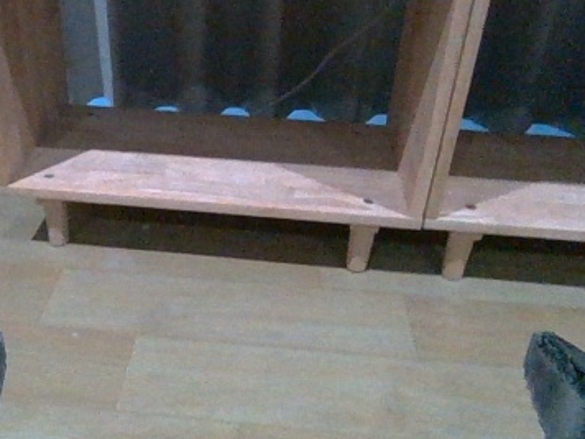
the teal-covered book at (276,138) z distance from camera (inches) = teal-covered book not visible
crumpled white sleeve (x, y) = can't see any crumpled white sleeve
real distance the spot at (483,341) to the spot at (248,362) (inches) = 12.2
